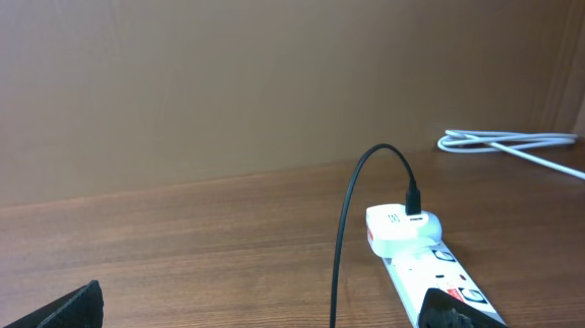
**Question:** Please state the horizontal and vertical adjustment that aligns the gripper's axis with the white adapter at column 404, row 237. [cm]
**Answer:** 13.8cm to the right / 11.2cm down.

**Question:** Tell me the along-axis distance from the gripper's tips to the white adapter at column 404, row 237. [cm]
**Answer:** 20.0cm.

